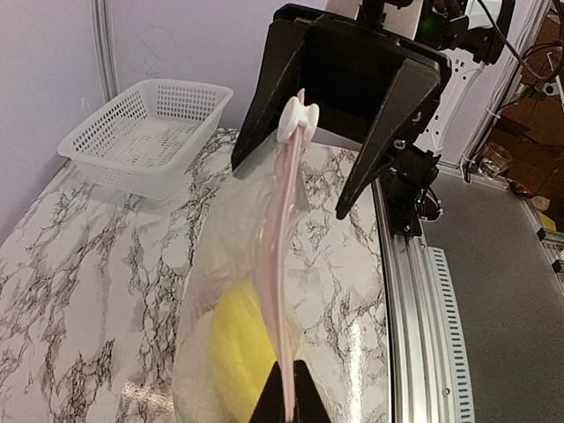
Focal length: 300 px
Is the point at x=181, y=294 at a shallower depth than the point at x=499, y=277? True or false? True
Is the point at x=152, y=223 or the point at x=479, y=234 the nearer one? The point at x=152, y=223
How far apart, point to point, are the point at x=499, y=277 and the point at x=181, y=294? 23.6 inches
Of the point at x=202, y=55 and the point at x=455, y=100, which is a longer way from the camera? The point at x=202, y=55
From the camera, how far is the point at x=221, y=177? 23.1 inches
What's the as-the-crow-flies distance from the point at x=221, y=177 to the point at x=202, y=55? 12.5 inches
